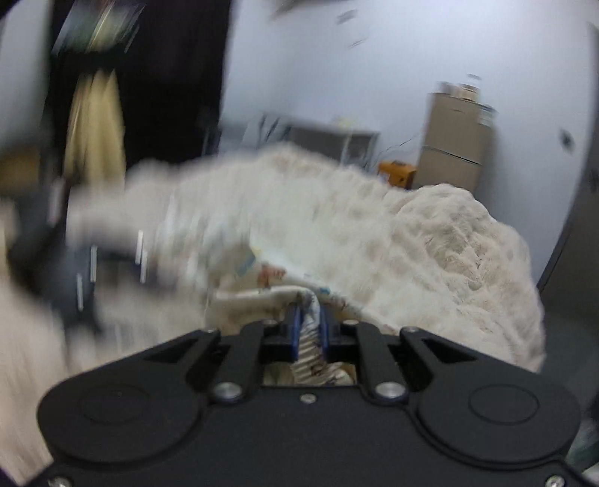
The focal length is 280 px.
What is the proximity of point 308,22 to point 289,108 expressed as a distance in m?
0.95

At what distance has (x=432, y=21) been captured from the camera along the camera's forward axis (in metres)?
1.42

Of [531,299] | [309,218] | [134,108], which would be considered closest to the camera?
[531,299]

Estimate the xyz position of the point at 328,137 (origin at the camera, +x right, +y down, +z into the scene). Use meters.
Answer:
(0.161, -0.874, 2.146)

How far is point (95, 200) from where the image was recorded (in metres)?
0.77

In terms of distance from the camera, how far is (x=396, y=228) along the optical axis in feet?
1.85

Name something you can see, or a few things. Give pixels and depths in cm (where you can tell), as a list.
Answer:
- printed garment (311, 337)
- orange box (397, 174): 176.3 cm

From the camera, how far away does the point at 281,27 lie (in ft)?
7.44

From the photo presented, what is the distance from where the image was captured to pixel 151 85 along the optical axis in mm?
1619

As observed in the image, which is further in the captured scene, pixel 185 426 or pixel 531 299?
pixel 531 299

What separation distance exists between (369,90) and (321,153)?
684 millimetres

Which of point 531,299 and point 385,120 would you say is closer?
point 531,299

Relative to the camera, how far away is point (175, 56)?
1661 mm

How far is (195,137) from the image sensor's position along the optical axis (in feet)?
6.76

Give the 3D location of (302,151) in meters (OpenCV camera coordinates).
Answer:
(-0.059, -0.860, 2.460)

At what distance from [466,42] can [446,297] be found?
78.20 inches

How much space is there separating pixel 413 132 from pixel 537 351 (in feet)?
6.14

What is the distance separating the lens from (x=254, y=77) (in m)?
2.41
